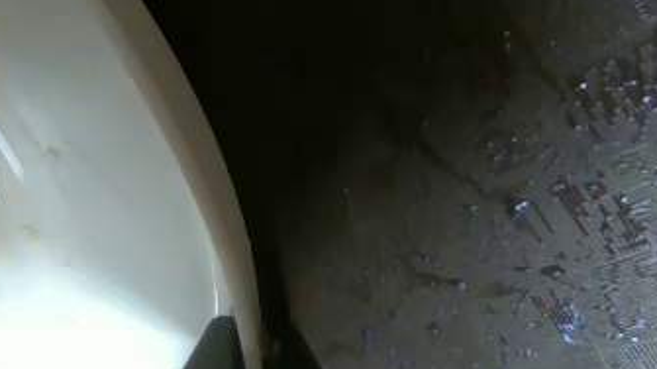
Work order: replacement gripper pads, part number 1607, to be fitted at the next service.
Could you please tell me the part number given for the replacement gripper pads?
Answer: Part number 1607.
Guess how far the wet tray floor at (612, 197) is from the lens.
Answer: 0.081 metres
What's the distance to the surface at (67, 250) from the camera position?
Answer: 0.107 metres
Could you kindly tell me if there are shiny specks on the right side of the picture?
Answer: Yes, there are shiny specks on the right side.
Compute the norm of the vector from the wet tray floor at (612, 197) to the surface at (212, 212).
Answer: 0.053 metres
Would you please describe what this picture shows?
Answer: A close-up shows a smooth, white object with a curved rim on the left, beside a dark, shiny surface with small glints and speckles, and dark pointed shapes at the bottom edge.
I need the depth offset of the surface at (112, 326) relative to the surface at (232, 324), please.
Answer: 0.024 metres
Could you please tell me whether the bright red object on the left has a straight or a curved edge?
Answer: It's white, not red, with a curved edge.
